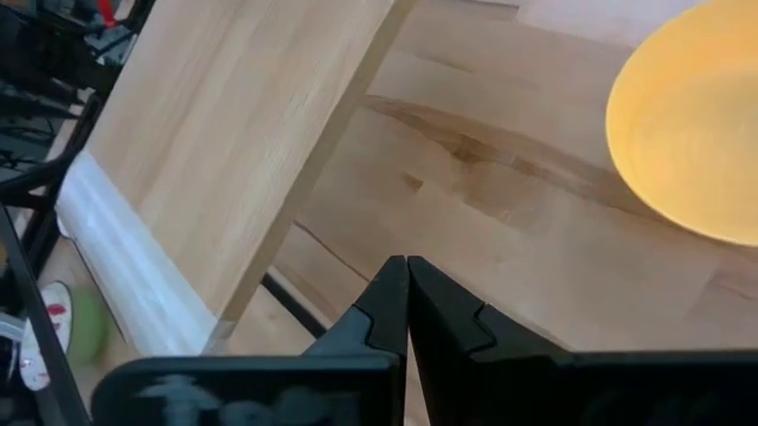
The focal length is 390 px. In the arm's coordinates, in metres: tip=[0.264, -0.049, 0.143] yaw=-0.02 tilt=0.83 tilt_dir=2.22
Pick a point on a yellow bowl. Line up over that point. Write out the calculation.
Yellow bowl: at (694, 130)
Where the gripper would land: (537, 297)
Gap right in the picture ≈ 0.089 m
Gap up in the picture ≈ 0.085 m
Picture right, in the arm's axes = (cos(yaw), sin(yaw)) = (cos(-0.02), sin(-0.02)) = (1.000, -0.020)
Picture up, in the arm's axes = (-sin(yaw), cos(yaw)) = (0.020, 1.000)
Move = gap right × picture right + gap up × picture up = 0.089 × (1.000, -0.020) + 0.085 × (0.020, 1.000) = (0.091, 0.083) m
Goal = tip + move = (0.264, -0.049) + (0.091, 0.083) = (0.355, 0.034) m
Distance to move = √(0.091² + 0.083²) = 0.123 m
Lined up to begin with (within 0.02 m)? 0.123 ≥ 0.02, so no
